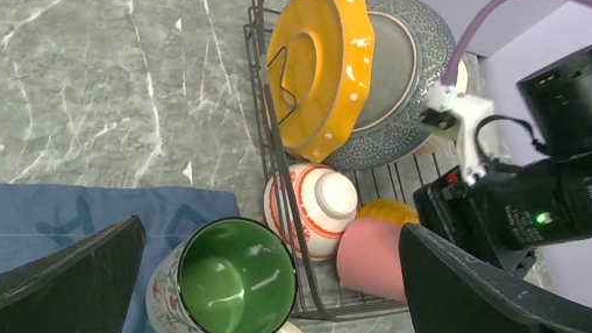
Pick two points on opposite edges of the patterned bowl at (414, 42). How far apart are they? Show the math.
Physical size: about 18.8 cm
Edges: (373, 166), (416, 0)
Apparent size = sqrt((416 - 373)^2 + (166 - 0)^2) = 171 px
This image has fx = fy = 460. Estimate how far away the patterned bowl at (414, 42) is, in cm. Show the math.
Distance = focal length * physical size / apparent size = 460 * 18.8 / 171 = 50.6 cm
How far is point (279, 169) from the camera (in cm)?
44.9
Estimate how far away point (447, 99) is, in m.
0.346
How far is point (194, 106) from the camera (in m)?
0.530
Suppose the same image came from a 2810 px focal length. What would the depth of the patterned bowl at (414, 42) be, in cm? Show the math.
Distance = focal length * physical size / apparent size = 2810 * 18.8 / 171 = 308.9 cm
